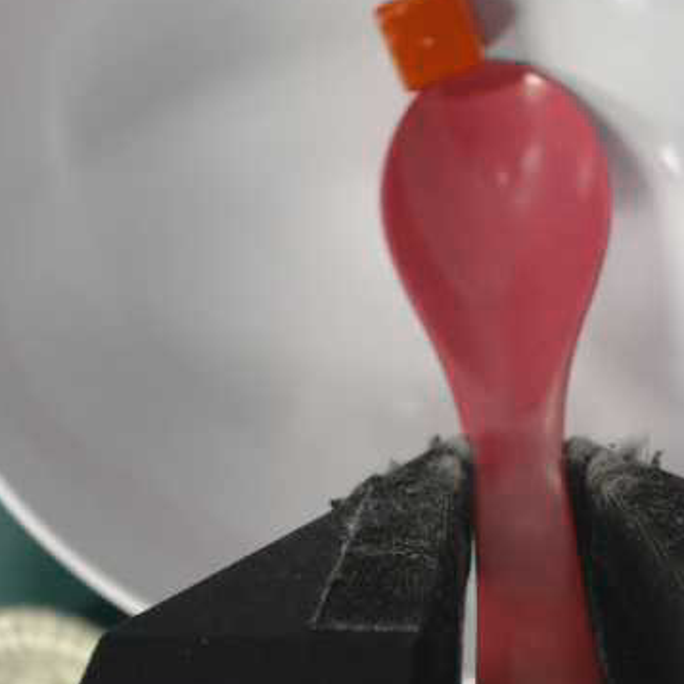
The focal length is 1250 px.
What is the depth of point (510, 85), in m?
0.197
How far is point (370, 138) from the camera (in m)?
0.230
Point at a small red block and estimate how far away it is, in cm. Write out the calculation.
Pixel: (428, 29)
Endpoints: (389, 51), (479, 17)
Apparent span = √((479 - 389)² + (51 - 17)²) = 96 px
Real span ≈ 1.5 cm
Distance = focal length · real span / apparent span = 1250 · 1.5 / 96 = 19.5 cm
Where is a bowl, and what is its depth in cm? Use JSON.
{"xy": [129, 290], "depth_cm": 21.5}
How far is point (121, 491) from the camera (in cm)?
20.0
